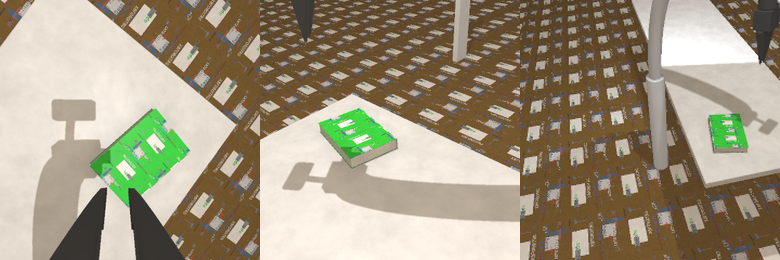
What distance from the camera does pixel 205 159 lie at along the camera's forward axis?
0.491 m

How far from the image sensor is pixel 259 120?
127.8cm

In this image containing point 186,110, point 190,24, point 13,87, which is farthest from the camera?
point 190,24

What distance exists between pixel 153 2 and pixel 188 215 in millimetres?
1219

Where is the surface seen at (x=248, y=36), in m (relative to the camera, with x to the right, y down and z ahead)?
(0.681, -0.536, 1.217)

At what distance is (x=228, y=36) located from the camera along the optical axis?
1192mm

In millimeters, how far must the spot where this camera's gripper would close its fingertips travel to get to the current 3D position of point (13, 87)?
356

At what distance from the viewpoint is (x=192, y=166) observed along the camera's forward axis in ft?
1.592

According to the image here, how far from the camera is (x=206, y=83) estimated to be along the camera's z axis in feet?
3.897

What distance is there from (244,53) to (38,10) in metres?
1.201

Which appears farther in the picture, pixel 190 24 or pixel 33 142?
pixel 190 24

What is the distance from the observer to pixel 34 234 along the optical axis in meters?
0.423

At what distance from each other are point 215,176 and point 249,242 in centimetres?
50.7

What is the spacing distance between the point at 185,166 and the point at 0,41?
3.391 feet

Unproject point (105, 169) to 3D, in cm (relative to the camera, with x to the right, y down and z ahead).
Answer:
(-5.0, 8.0, 41.5)

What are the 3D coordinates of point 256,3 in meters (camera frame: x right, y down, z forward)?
(0.718, -0.720, 1.210)

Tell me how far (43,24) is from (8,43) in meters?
0.079

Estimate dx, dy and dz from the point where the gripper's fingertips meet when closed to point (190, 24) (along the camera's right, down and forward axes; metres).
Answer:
(0.341, -0.623, 0.992)

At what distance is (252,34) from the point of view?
4.004 ft

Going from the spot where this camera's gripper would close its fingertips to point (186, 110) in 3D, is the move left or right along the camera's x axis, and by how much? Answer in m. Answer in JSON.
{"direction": "right", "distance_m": 0.137}

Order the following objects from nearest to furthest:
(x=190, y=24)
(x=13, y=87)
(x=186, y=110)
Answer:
(x=13, y=87) < (x=186, y=110) < (x=190, y=24)

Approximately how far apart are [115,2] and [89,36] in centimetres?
78.7

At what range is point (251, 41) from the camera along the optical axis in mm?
1223

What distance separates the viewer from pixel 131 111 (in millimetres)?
445

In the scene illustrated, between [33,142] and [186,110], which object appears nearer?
[33,142]
